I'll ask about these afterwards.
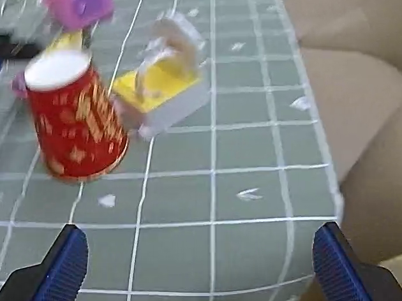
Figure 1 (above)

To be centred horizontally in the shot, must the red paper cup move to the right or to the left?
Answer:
right
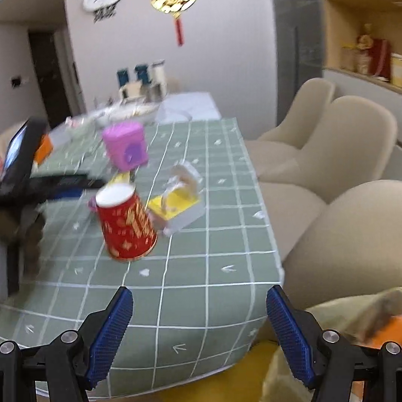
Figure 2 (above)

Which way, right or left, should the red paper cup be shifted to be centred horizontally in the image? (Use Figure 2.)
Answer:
right
